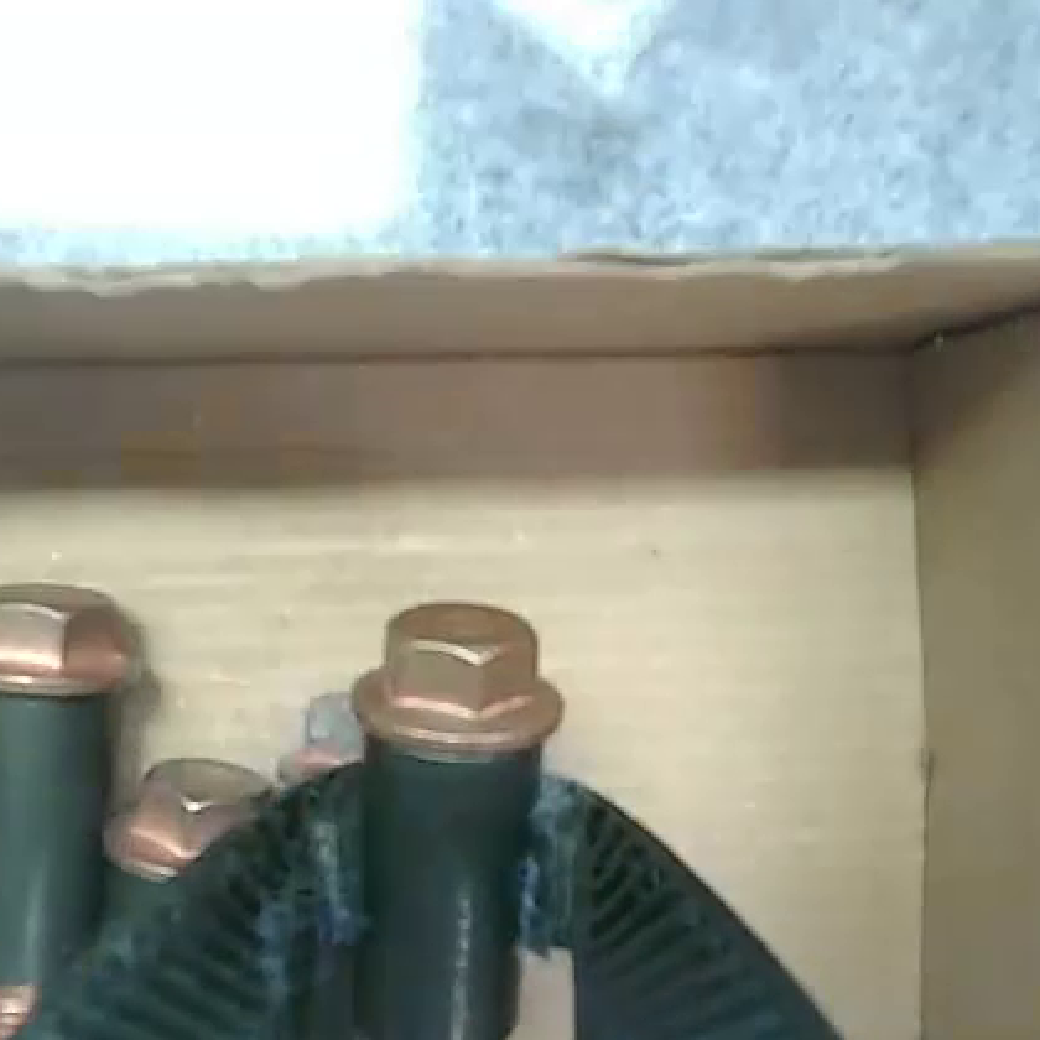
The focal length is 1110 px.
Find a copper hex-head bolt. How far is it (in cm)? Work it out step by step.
Pixel: (459, 687)
Endpoints: (369, 671), (549, 683)
Size in pixels = √((549 − 369)² + (683 − 671)²) = 180 px
Real size ≈ 1.8 cm
Distance from the camera = focal length × real size ÷ size in pixels = 1110 × 1.8 ÷ 180 = 11.1 cm
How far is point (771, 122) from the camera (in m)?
0.14
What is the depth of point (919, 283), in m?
0.10
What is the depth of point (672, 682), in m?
0.14
